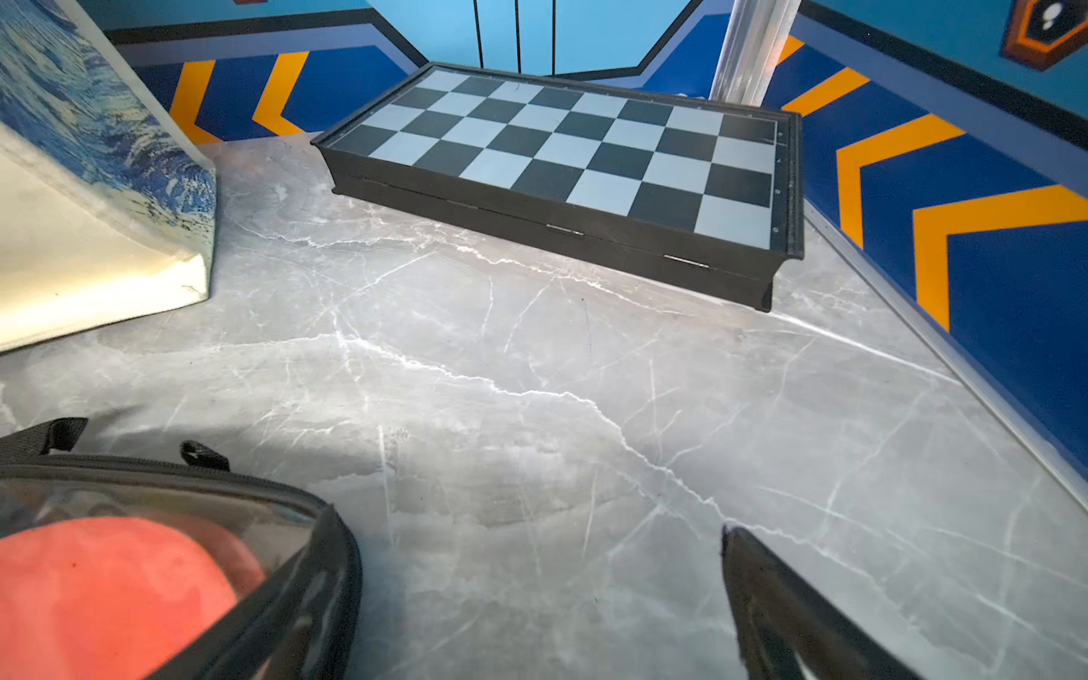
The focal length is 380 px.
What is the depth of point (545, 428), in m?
0.18
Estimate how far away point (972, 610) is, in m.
0.13
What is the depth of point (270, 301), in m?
0.23
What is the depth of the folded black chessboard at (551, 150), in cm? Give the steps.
True span ≈ 31.6 cm
Edge pixels: (373, 101), (802, 219)
Span in the image = √((802 − 373)² + (219 − 101)²) = 445 px
Depth = focal length × true span / span in the image = 380 × 31.6 / 445 = 27.0 cm
